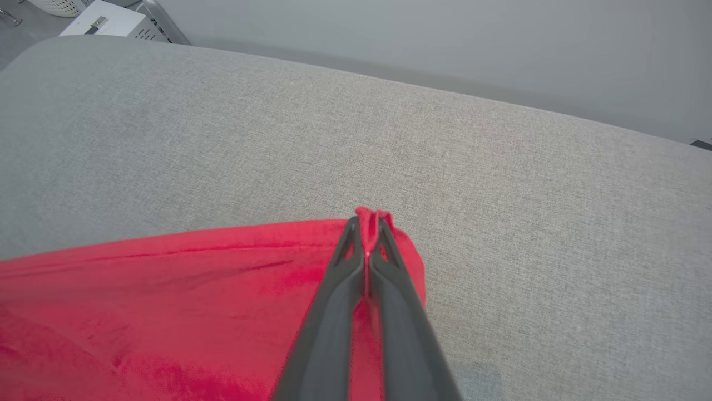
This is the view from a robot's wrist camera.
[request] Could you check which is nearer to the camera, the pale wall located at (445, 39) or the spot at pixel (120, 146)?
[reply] The spot at pixel (120, 146)
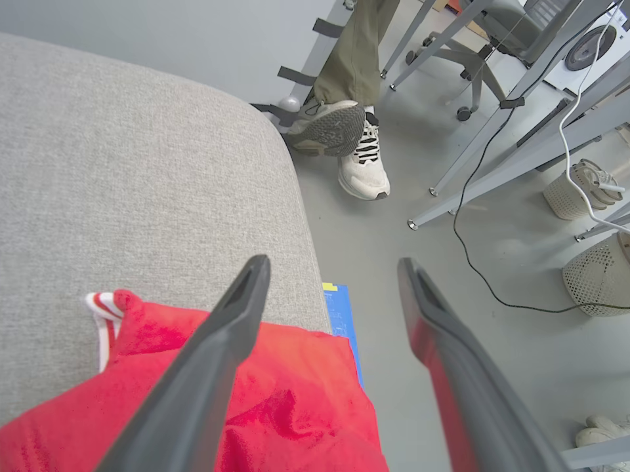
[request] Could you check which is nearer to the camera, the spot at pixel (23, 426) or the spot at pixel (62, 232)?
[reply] The spot at pixel (23, 426)
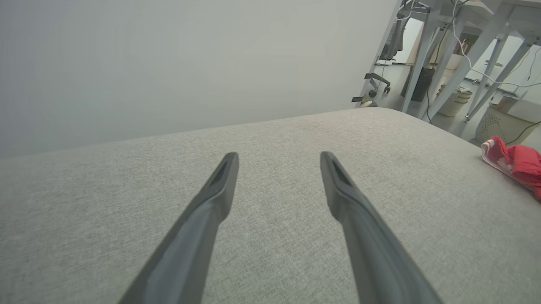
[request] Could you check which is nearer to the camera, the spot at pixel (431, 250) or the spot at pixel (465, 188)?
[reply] The spot at pixel (431, 250)
